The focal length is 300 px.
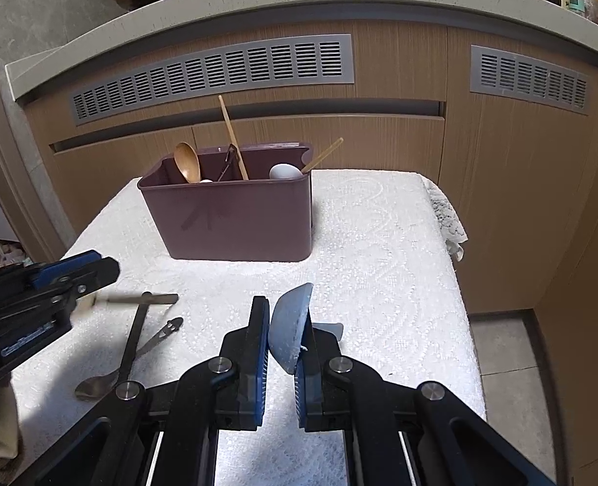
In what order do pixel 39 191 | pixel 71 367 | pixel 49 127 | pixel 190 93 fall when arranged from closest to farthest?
pixel 71 367
pixel 190 93
pixel 49 127
pixel 39 191

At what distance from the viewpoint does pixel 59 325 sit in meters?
0.110

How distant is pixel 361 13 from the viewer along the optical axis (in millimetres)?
341

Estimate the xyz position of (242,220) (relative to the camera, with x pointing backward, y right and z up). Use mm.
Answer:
(-305, -58, 23)

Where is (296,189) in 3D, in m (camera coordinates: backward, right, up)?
(-0.279, -0.002, 0.050)

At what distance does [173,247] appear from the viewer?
1.127ft

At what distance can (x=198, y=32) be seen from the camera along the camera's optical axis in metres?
0.381

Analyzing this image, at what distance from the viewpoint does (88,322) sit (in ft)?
0.914

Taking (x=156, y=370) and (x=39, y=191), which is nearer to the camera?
(x=156, y=370)

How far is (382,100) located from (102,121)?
55.1 centimetres

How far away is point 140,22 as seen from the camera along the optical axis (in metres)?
0.347

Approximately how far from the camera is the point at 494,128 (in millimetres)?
413

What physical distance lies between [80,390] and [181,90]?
1.566ft

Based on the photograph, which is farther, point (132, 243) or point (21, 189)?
point (21, 189)

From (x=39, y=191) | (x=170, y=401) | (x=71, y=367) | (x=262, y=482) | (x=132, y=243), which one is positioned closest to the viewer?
(x=170, y=401)

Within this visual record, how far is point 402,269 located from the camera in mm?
314

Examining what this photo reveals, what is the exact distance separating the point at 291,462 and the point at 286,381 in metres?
0.070

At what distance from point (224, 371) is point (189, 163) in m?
0.314

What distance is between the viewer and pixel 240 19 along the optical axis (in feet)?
1.202

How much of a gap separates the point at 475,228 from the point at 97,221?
724 millimetres

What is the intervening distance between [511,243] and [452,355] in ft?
1.585

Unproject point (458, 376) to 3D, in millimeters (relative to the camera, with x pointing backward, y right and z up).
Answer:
(-212, 136, -113)

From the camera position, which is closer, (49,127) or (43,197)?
(49,127)
